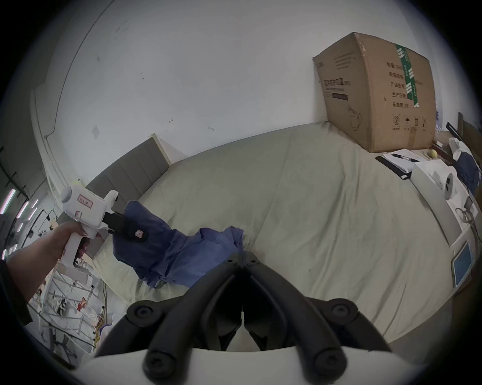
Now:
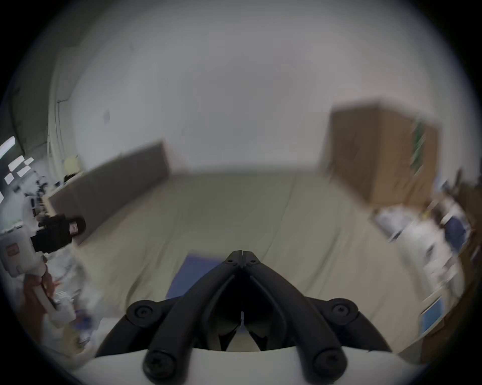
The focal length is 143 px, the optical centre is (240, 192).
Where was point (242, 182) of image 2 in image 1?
[236, 154]
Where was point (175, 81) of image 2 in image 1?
[151, 78]
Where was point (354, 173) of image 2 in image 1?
[351, 121]
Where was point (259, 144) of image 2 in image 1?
[248, 115]
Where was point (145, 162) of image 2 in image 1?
[142, 161]
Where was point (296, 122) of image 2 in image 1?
[280, 84]
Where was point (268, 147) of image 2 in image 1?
[258, 115]
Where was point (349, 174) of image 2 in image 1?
[347, 124]
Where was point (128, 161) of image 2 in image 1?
[124, 165]
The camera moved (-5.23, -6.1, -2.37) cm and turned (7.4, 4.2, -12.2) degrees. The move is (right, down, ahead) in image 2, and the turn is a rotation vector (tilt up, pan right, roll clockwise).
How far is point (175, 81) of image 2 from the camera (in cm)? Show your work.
In image 1: (151, 78)
Lens distortion: too large to triangulate
Depth by eye ≈ 93.3 cm
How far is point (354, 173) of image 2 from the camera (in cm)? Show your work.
In image 1: (351, 121)
Lens distortion: too large to triangulate
Depth by eye ≈ 63.6 cm
